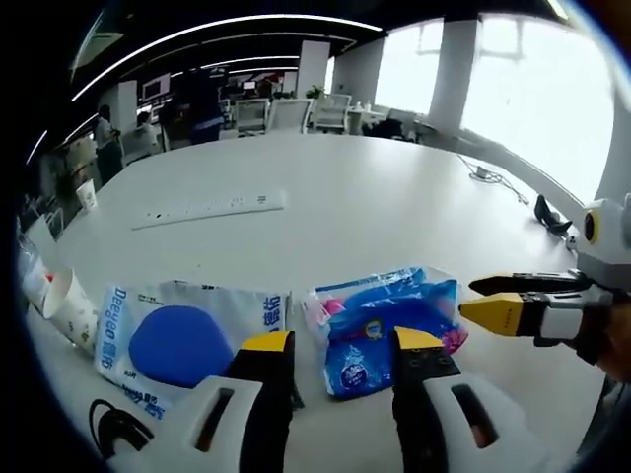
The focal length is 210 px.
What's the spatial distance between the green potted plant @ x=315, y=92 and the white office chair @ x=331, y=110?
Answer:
54 cm
